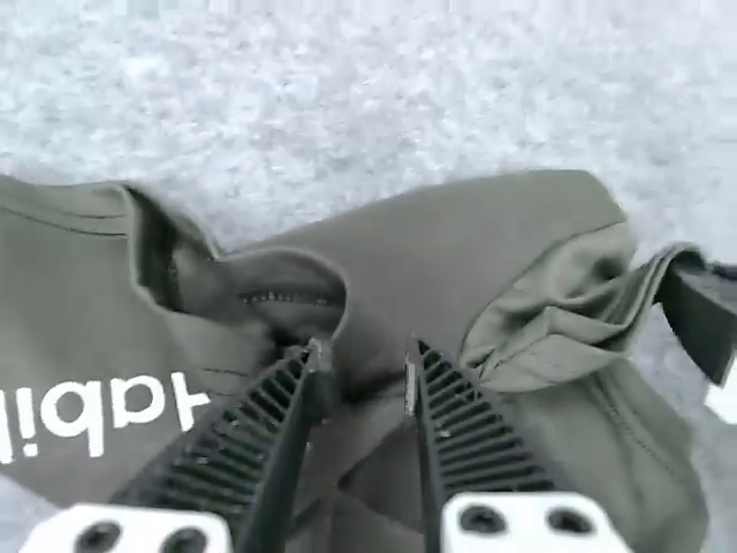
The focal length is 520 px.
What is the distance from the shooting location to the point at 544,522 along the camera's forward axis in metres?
0.072

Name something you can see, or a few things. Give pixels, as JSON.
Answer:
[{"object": "olive shirt", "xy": [495, 241]}]

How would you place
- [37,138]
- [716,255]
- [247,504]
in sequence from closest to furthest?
[247,504]
[37,138]
[716,255]

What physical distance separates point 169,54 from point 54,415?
0.154 meters

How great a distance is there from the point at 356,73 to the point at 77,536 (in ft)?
0.743

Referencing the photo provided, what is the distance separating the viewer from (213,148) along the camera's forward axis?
8.48 inches

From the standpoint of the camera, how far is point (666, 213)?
0.267 metres

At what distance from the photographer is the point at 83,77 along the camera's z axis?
0.695 feet

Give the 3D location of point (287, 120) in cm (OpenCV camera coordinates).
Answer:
(-3.0, -6.5, 23.1)

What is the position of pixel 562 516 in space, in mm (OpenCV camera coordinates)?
(29, 35, 74)

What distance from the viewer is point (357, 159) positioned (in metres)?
0.233

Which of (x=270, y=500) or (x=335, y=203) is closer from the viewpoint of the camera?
(x=270, y=500)

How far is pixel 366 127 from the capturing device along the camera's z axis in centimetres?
24.1

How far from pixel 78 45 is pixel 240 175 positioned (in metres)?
0.086

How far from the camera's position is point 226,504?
8.1 cm

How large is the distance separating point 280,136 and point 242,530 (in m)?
0.179

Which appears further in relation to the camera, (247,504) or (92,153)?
(92,153)

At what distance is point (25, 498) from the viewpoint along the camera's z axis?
5.86 inches
